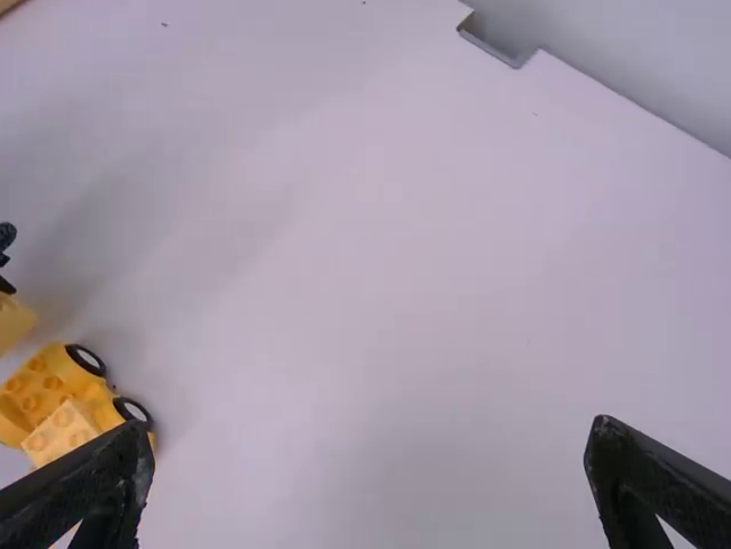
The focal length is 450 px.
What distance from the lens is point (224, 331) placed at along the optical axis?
0.29m

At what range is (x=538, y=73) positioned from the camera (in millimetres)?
352

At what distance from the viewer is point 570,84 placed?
34.9 cm

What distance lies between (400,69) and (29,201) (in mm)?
300

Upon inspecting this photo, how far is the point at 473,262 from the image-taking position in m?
0.30

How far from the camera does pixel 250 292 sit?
300 mm

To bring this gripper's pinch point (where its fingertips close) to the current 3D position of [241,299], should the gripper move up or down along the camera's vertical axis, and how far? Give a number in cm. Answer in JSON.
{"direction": "up", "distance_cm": 2.2}

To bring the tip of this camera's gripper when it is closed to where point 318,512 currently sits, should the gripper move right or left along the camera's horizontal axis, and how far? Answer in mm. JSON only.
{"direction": "left", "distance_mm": 29}

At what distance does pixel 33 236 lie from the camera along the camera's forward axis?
0.32 meters

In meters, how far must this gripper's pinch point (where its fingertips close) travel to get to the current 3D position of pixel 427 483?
0.19

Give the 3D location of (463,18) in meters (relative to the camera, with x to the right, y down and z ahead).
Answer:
(0.081, -0.219, 0.373)

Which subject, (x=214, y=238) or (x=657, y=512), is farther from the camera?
(x=214, y=238)

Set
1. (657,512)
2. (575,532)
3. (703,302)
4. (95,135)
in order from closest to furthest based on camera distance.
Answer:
(657,512)
(575,532)
(703,302)
(95,135)

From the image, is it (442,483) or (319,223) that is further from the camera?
(319,223)

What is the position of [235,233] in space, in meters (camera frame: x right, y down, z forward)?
(-0.092, -0.032, 0.315)

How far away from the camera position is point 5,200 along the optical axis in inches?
13.01

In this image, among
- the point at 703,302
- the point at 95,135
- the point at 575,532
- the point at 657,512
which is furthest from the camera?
the point at 95,135

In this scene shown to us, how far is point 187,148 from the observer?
1.114 ft

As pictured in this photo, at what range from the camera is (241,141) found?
340 millimetres

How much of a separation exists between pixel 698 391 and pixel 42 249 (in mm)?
444

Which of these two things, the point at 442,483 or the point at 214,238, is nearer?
the point at 442,483

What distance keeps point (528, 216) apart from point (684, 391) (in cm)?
14.5

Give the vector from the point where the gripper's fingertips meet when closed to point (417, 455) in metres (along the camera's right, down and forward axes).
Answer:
(0.029, 0.069, 0.169)

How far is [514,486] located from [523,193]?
0.19 metres

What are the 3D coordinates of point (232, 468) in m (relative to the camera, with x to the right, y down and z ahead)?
(-0.080, 0.112, 0.265)

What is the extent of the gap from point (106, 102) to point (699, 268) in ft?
1.50

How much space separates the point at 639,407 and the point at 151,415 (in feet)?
0.98
